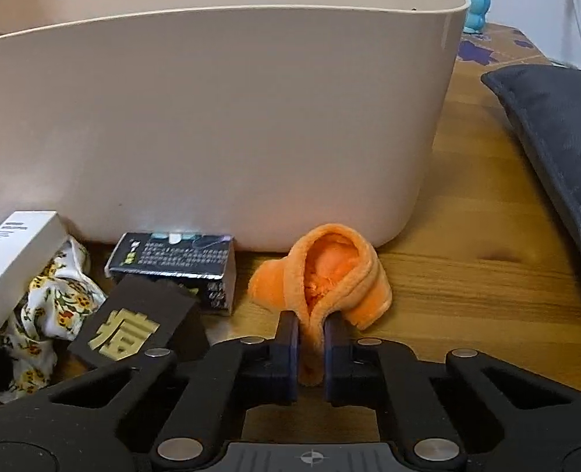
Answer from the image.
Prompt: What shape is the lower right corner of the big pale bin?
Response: The lower right corner of the bin is rounded.

Prompt: In terms of distance to the camera, which is greater: the spot at pixel (527, 336) or the orange cloth at (328, 273)? Answer in a sentence.
Response: The spot at pixel (527, 336) is farther.

Prompt: Are the camera and the spot at pixel (323, 242) more than 9 centimetres apart? Yes or no?
Response: Yes.

Prompt: What distance is the spot at pixel (123, 88) from the camera at? Use cm. Answer in a sentence.
Response: It's about 13.1 centimetres away.

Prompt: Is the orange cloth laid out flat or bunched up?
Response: Bunched up

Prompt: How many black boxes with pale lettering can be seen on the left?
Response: Two

Prompt: what is distance of the spot at pixel (110, 216) to the camera
Use cm. Answer in a sentence.
Response: It's about 18.0 centimetres away.

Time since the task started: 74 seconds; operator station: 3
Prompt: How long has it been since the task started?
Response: It has been 74 seconds since the task started.

